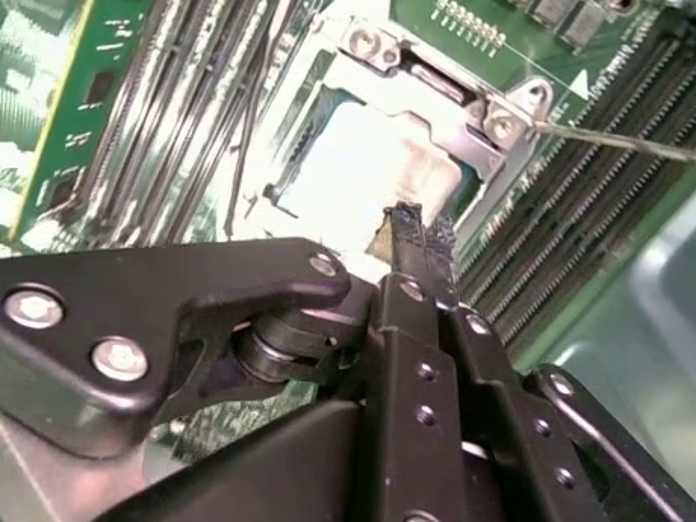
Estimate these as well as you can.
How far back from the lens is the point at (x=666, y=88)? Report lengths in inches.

Roughly 6.8 in from the viewpoint.

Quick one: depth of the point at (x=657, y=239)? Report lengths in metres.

It's roughly 0.197 m from the lens.

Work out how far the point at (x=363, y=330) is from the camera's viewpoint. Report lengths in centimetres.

Its depth is about 11.4 cm.

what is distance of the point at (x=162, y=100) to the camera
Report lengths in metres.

Maybe 0.176 m.

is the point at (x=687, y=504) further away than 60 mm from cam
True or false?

True

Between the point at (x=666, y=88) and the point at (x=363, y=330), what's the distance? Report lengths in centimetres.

roughly 12.5 cm

